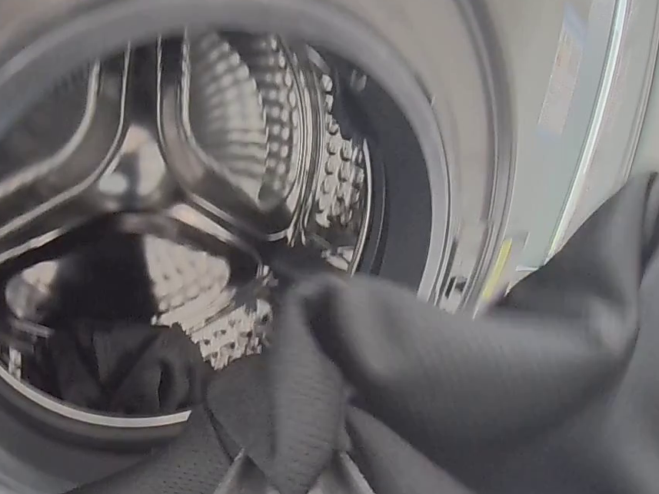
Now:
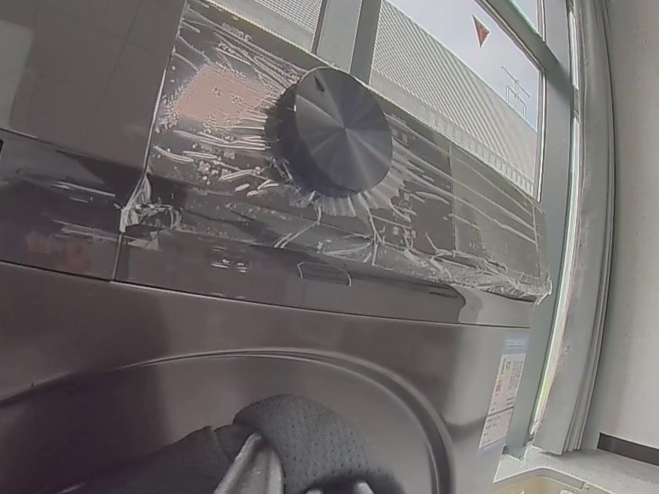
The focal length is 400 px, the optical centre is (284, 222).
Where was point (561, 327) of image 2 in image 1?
[588, 159]
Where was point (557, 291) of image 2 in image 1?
[588, 121]
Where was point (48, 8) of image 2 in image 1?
out of view
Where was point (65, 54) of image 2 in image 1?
out of view
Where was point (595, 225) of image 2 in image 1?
[636, 61]
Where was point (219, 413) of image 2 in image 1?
out of view
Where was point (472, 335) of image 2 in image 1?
out of view
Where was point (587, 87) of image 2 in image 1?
out of view
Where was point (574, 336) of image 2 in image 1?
[599, 170]
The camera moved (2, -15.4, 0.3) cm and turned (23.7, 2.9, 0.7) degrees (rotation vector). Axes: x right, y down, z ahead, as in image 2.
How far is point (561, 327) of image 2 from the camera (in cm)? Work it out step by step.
In image 1: (588, 159)
Lens distortion: too large to triangulate
Depth by eye ≈ 180.0 cm
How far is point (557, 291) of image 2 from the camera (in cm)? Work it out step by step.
In image 1: (588, 121)
Lens distortion: too large to triangulate
Depth by eye ≈ 181.3 cm
